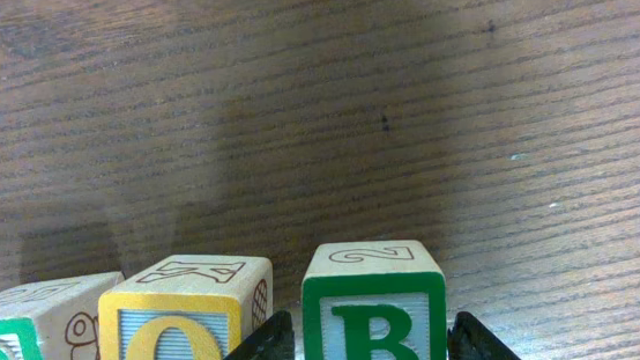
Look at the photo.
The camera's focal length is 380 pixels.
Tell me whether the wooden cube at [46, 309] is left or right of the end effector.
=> left
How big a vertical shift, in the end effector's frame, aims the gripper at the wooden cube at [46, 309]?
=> up by 0.6 inches
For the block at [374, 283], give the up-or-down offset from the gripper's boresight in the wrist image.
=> up by 0.9 inches
